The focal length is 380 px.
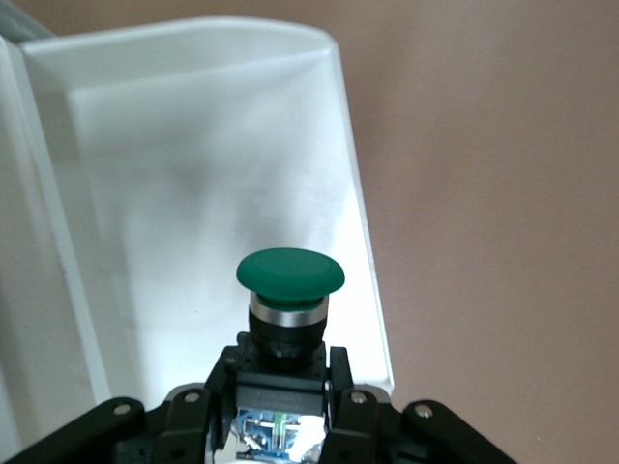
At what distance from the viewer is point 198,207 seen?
273 mm

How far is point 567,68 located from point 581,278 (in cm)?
20.0

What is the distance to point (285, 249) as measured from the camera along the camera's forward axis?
15.3 centimetres

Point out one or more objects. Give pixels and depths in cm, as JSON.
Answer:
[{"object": "button", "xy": [289, 290], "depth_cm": 12.7}]

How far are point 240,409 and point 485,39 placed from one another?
36.8 centimetres

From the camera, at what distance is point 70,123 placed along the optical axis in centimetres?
26.5

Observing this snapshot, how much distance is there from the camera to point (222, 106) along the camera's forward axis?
27.1cm

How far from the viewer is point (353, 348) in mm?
284

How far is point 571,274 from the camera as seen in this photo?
358 mm

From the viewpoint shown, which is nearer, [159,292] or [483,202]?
[159,292]

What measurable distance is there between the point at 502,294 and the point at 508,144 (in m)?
0.142

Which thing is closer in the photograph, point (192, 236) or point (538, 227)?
point (192, 236)

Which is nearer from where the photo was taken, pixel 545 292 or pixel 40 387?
pixel 40 387

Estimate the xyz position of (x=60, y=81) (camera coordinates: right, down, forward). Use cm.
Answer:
(-17.4, -10.5, 25.6)

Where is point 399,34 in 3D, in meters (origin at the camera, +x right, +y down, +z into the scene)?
(0.080, -0.181, 0.337)

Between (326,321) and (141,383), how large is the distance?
20.4cm

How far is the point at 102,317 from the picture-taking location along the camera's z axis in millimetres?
267

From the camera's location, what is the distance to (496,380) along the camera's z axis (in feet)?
1.185
